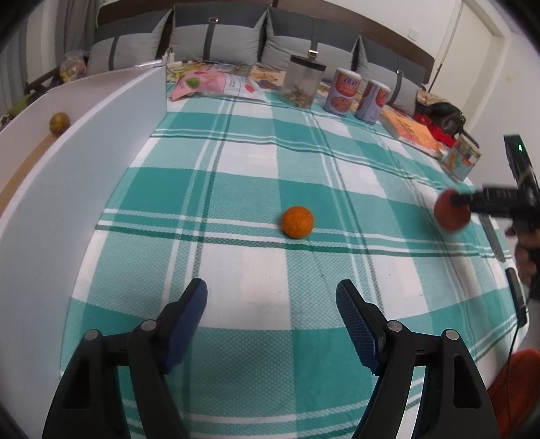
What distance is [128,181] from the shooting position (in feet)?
0.718

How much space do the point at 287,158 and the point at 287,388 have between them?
275 mm

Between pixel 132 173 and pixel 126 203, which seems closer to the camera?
pixel 126 203

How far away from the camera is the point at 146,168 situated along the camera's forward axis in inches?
9.39

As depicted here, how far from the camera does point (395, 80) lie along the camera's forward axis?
1.018 m

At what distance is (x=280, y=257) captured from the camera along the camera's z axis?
198 mm

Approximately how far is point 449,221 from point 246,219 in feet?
0.945

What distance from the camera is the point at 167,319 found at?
74 mm

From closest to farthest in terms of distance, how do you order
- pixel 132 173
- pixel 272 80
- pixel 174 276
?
pixel 174 276
pixel 132 173
pixel 272 80

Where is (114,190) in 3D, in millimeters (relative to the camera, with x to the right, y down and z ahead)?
(-184, -36, 206)

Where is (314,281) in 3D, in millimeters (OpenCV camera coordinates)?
(41, 56, 187)

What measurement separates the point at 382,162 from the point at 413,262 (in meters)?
0.219

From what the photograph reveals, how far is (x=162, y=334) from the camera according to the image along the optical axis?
0.215ft

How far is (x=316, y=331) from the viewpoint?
0.158 meters

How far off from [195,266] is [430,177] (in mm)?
514

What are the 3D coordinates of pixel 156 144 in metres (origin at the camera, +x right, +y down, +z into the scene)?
(-0.166, -0.110, 0.271)

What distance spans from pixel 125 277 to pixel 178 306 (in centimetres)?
11.1

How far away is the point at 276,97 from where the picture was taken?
0.467 metres

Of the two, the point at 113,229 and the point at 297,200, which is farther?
the point at 297,200

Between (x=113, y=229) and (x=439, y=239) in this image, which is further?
(x=439, y=239)

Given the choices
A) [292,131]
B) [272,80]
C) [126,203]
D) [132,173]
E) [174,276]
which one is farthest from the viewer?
[272,80]

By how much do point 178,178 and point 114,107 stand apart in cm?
11.8

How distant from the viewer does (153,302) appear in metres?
0.146
